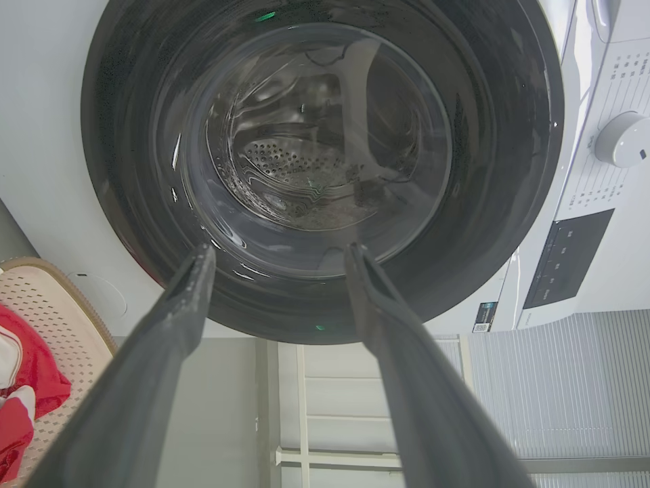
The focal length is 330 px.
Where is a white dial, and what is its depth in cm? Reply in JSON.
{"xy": [623, 139], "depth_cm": 34.5}
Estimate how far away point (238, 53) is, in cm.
34.8
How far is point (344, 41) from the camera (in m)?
0.333
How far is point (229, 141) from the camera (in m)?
0.443
